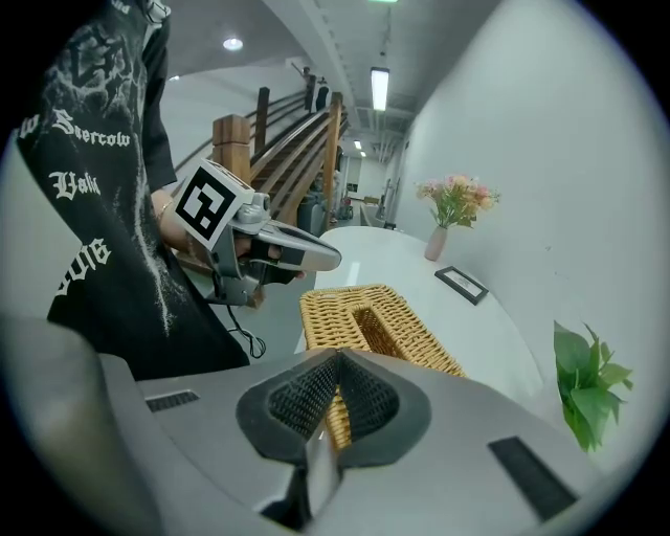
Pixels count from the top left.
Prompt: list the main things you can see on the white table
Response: wicker basket, vase of flowers, picture frame

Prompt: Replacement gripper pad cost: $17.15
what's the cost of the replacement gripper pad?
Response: $17.15

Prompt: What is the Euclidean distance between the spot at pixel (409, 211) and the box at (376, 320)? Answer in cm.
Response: The straight-line distance between the spot at pixel (409, 211) and the box at (376, 320) is 189.4 centimeters.

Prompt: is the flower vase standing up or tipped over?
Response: The vase is standing upright.

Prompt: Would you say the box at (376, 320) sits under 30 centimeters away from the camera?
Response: Yes

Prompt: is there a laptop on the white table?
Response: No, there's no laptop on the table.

